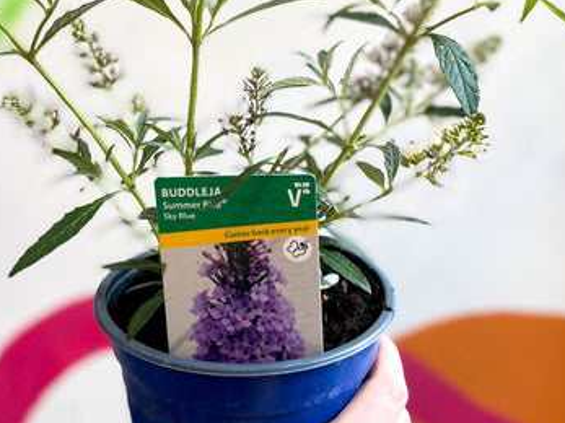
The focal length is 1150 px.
> Need depth of the plant pot rim from the camera. [cm] Roughly is fine. Leave out the unit.
53
> Need depth of the green plant tag from the camera. [cm] Roughly is fine. Leave out the unit.
55
> Need depth of the spot at (x=196, y=342) from the camera. [cm] Roughly is fine. Leave out the unit.
55
